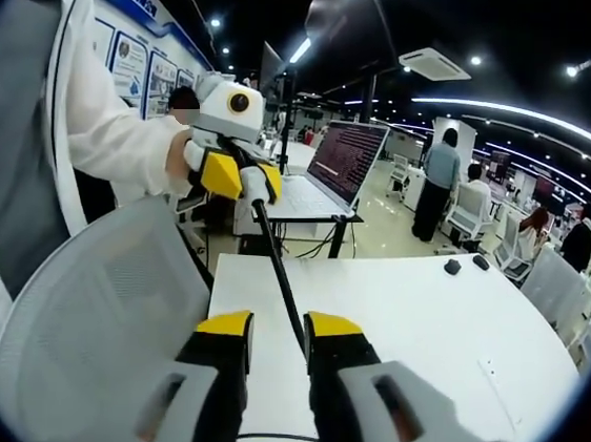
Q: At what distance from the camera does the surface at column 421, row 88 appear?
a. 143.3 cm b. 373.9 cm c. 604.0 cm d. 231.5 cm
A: b
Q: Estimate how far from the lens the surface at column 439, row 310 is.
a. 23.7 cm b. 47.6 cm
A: b
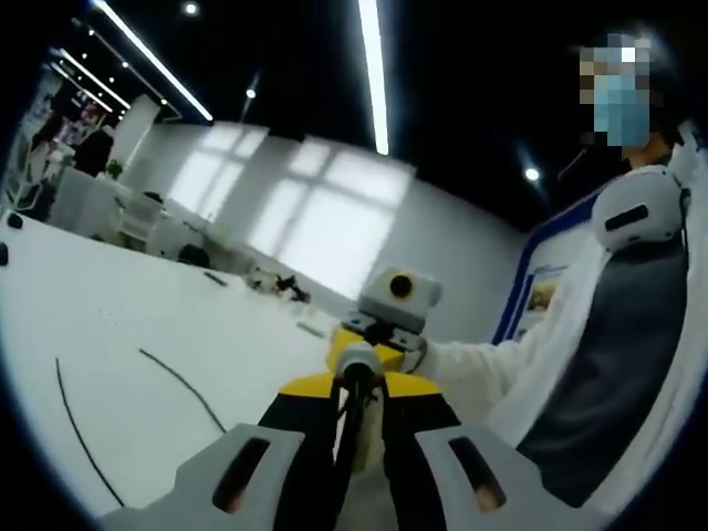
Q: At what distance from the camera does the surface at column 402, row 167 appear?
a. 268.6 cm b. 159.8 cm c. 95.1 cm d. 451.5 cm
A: a
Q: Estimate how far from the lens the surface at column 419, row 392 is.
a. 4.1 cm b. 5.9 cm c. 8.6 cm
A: c
